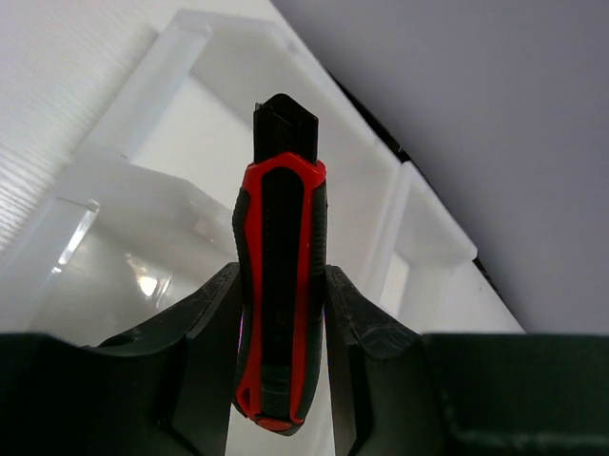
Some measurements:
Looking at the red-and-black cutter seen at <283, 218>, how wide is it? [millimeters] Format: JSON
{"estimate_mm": 30}
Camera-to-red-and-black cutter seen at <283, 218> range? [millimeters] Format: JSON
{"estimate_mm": 124}
